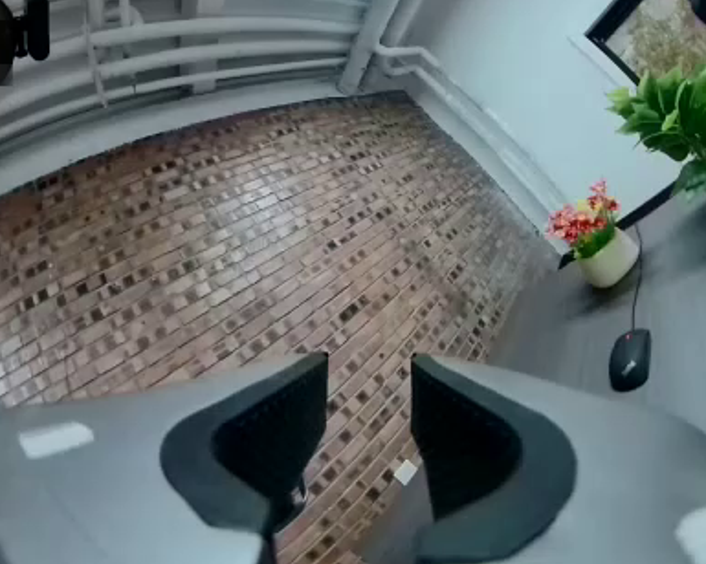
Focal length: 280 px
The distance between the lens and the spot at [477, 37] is 157 cm.
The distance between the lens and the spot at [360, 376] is 122 cm.
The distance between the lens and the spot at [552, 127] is 162 cm.
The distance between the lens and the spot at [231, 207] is 127 cm.
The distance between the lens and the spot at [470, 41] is 162 cm.
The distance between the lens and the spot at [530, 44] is 136 cm.
